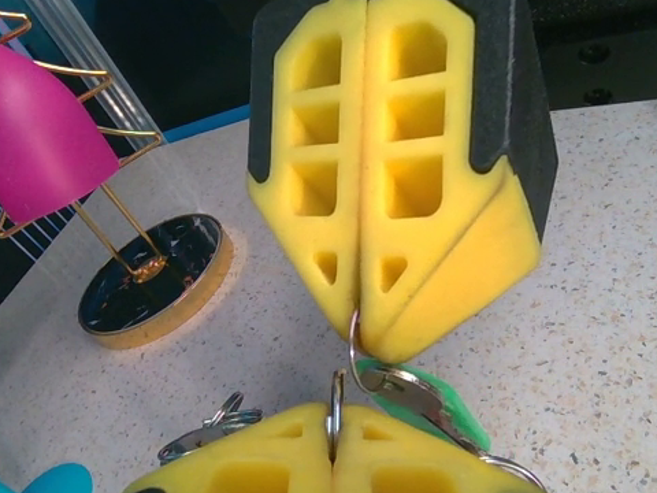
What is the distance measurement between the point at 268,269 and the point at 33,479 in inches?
9.09

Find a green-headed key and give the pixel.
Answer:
(448, 404)

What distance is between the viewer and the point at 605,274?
1.017 ft

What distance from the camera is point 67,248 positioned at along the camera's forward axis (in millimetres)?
660

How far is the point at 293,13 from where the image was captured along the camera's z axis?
0.103m

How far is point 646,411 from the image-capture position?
24.6cm

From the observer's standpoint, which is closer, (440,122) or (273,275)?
(440,122)

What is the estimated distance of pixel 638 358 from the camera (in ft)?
0.873

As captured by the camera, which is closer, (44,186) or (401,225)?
(401,225)

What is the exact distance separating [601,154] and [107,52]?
0.695 meters

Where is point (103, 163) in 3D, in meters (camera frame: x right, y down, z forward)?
(-0.152, -0.056, 0.357)

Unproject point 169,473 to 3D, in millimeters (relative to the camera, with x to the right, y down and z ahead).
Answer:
(-21, 30, 70)

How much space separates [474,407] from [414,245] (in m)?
0.225

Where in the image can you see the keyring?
(336, 396)

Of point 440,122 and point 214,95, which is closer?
point 440,122

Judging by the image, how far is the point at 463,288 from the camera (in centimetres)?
9.3

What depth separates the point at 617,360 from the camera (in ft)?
0.883

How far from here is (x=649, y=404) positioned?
0.248 meters

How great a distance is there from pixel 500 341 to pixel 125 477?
0.841ft
